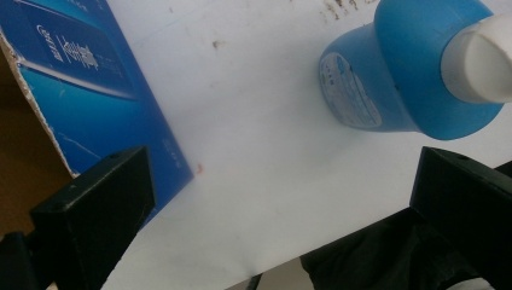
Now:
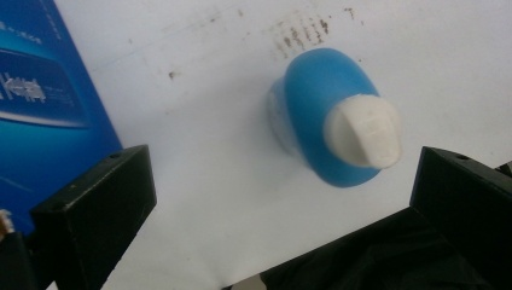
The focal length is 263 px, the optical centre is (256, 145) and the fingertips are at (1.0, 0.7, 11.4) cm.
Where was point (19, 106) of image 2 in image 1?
[78, 71]
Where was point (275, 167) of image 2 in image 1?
[327, 139]
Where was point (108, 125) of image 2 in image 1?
[152, 99]
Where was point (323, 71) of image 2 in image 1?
[431, 2]
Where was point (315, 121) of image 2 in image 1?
[425, 59]
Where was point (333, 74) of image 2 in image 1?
[448, 1]
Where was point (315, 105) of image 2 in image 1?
[425, 40]
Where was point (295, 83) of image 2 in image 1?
[392, 21]
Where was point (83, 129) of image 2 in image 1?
[133, 101]
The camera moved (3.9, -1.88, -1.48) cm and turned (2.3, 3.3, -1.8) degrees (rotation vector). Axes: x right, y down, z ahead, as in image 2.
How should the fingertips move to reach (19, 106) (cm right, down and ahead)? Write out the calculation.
Match in image 1: (78, 71)
Lens distortion: small
With the camera's turn undone = (78, 71) rotated by (-2.3, -3.3, 1.8) degrees = (60, 74)
Disparity in x = 60 - 19 = 41 px
Pixels from centre = 60 - 256 = -196 px
Depth = (focal length * move right - pixels from centre * move ahead) / disparity = (263 * 3.9 - (-196) * (-1.48)) / 41 = (1025.7 - 290.08) / 41 = 735.62 / 41 = 17.9 cm
Right of the camera: about -16.3 cm
Down from the camera: about -2.7 cm
Offset = (right, down, depth) - fingertips = (-16.3, -2.7, 17.9) - (1.0, 0.7, 11.4) = (-17.3, -3.4, 6.5) cm
Between the fingers? no
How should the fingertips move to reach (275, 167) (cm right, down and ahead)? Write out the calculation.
Match in image 1: (327, 139)
Lens distortion: small
With the camera's turn undone = (327, 139) rotated by (-2.3, -3.3, 1.8) degrees = (311, 152)
Disparity in x = 311 - 275 = 36 px
Pixels from centre = 311 - 256 = 55 px
Depth = (focal length * move right - pixels from centre * move ahead) / disparity = (263 * 3.9 - 55 * (-1.48)) / 36 = (1025.7 - (-81.4)) / 36 = 1107.1 / 36 = 30.8 cm
Right of the camera = (x - centre x) * depth / focal length = (275 - 256) * 30.8 / 263 = 2.2 cm
Down from the camera = (y - centre y) * depth / focal length = (167 - 145) * 30.8 / 263 = 2.6 cm
Offset = (right, down, depth) - fingertips = (2.2, 2.6, 30.8) - (1.0, 0.7, 11.4) = (1.2, 1.9, 19.4) cm
Between the fingers? no
